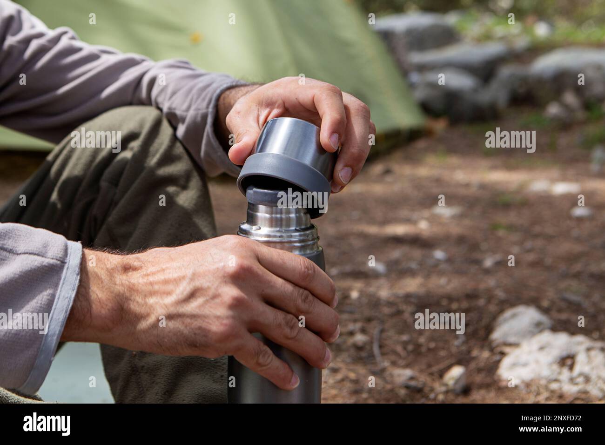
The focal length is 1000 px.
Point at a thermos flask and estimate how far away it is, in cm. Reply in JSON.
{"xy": [283, 231], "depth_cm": 85.6}
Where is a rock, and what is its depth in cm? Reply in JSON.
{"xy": [463, 57], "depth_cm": 381.4}
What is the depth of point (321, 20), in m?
2.78
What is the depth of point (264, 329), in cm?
80.8
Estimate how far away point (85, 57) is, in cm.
121.8
